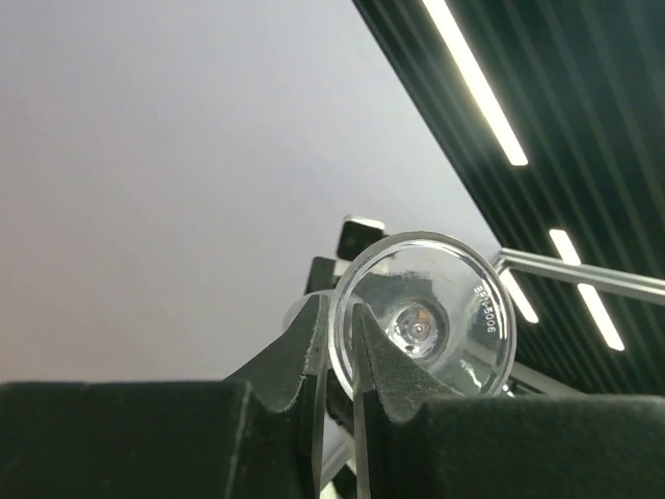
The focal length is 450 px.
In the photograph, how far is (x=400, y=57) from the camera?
275.9cm

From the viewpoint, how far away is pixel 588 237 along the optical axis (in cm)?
257.3

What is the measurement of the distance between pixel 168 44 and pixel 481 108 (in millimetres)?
2191

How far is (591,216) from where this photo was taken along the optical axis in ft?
8.04

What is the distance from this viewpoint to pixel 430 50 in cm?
252.5

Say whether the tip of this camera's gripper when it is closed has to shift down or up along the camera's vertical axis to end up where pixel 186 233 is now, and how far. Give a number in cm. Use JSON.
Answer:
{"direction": "up", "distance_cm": 4.6}

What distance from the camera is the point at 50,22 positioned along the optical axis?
1.987 ft

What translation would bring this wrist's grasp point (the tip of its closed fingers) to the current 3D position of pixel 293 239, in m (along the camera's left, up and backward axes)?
(0.071, 0.037, -0.651)

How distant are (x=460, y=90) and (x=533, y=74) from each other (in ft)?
1.61

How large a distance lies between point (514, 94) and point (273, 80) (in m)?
1.93

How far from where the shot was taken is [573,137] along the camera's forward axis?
220.7 cm

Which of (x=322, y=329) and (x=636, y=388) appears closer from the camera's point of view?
(x=322, y=329)

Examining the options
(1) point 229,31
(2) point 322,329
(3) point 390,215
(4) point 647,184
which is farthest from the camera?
(4) point 647,184

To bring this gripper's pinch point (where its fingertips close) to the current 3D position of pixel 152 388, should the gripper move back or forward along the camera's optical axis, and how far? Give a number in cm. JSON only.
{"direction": "back", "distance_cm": 11.5}

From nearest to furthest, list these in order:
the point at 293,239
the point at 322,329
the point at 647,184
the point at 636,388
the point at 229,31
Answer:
the point at 322,329 < the point at 229,31 < the point at 293,239 < the point at 647,184 < the point at 636,388

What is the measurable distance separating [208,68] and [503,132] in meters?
2.18

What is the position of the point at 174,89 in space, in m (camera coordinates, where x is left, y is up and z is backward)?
(0.240, 0.241, -0.682)

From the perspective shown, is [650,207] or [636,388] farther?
[636,388]

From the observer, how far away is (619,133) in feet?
6.56

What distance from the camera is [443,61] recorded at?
2.52 meters

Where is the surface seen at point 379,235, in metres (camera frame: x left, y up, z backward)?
(-0.047, 0.014, -0.445)

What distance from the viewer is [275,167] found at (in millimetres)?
767

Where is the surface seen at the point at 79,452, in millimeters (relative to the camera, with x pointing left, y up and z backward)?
(18, -14, -31)

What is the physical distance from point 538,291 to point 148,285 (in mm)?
3391

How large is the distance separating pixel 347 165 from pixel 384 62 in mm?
203

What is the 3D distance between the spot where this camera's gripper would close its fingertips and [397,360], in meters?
0.06

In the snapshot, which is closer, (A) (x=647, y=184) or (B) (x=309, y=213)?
(B) (x=309, y=213)
